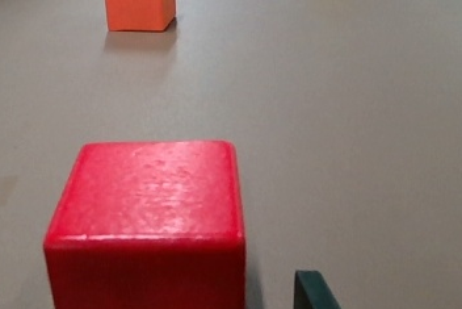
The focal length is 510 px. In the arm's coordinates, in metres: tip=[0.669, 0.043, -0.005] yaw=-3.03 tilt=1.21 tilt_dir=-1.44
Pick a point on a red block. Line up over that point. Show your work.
Red block: at (145, 241)
Spot straight below the gripper: (145, 282)
Error right in the image ~ 0.006 m
Error up in the image ~ -0.028 m, ignoring height (the point only appears above the landing spot because of the viewpoint)
Image right, in the arm's axes = (cos(yaw), sin(yaw)) = (cos(-3.03), sin(-3.03)) = (-0.994, -0.111)
Image up, in the arm's axes = (-sin(yaw), cos(yaw)) = (0.111, -0.994)
Move = error right * image right + error up * image up = 0.006 * (-0.994, -0.111) + (-0.028) * (0.111, -0.994) = (-0.009, 0.027) m
Goal = tip + move = (0.669, 0.043) + (-0.009, 0.027) = (0.660, 0.070) m
Distance to move = sqrt((-0.009)**2 + 0.027**2) = 0.028 m
Lined up already (within 0.02 m)? 0.028 >= 0.02, so no
